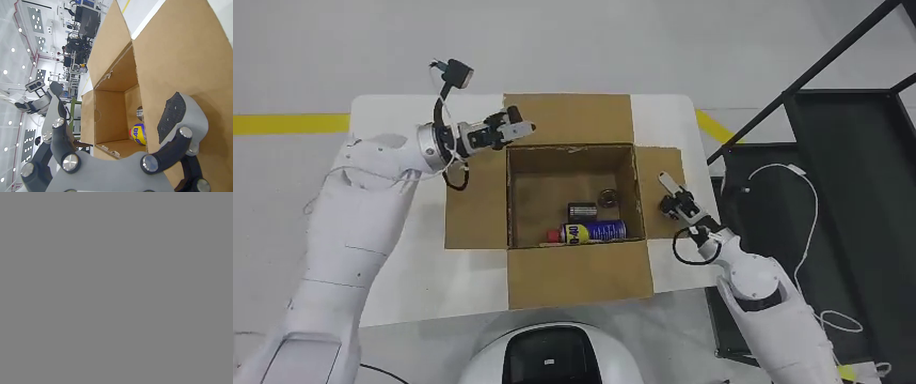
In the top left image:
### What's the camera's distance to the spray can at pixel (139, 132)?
About 14.3 inches.

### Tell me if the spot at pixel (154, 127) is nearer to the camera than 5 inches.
No.

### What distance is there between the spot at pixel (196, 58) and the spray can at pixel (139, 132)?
About 11.9 inches.

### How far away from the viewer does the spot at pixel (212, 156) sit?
About 3.9 inches.

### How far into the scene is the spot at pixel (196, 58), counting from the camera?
About 4.4 inches.

